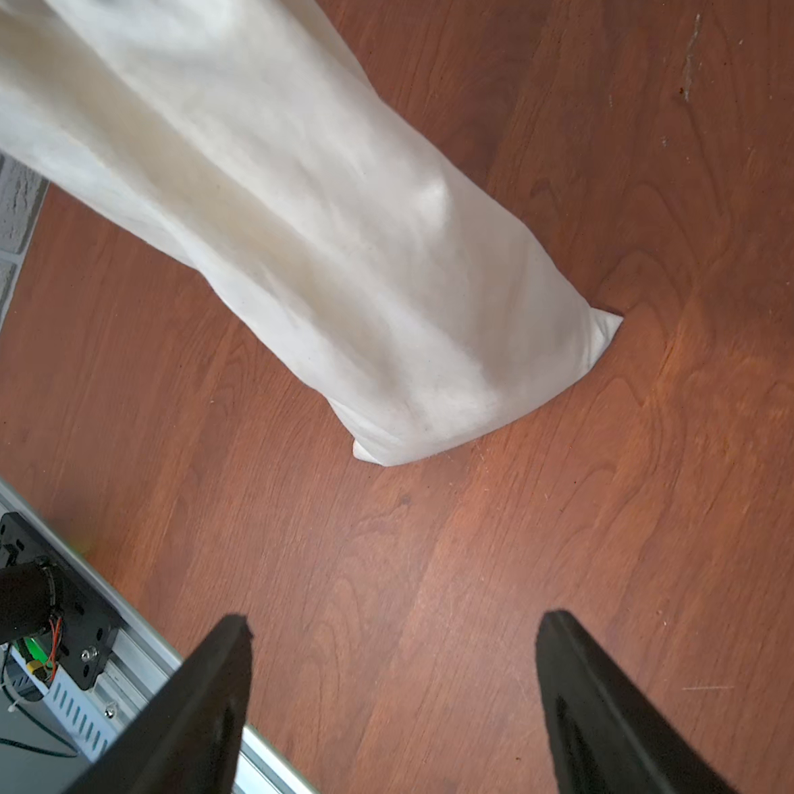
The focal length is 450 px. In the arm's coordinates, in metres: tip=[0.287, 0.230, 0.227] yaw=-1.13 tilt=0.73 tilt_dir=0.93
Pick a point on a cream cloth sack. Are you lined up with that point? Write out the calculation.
Cream cloth sack: pixel (189, 103)
Going straight down, the gripper lands at: (533, 521)
Error right in the picture ≈ -0.041 m
Error up in the picture ≈ 0.110 m
Picture right, in the arm's axes = (cos(yaw), sin(yaw)) = (cos(-1.13), sin(-1.13)) = (0.427, -0.904)
Picture up, in the arm's axes = (-sin(yaw), cos(yaw)) = (0.904, 0.427)
Move = error right × picture right + error up × picture up = -0.041 × (0.427, -0.904) + 0.110 × (0.904, 0.427) = (0.082, 0.084) m
Goal = tip + move = (0.287, 0.230) + (0.082, 0.084) = (0.369, 0.314) m
Distance to move = √(0.082² + 0.084²) = 0.117 m
Lined up (within 0.02 m)? 0.117 ≥ 0.02, so no
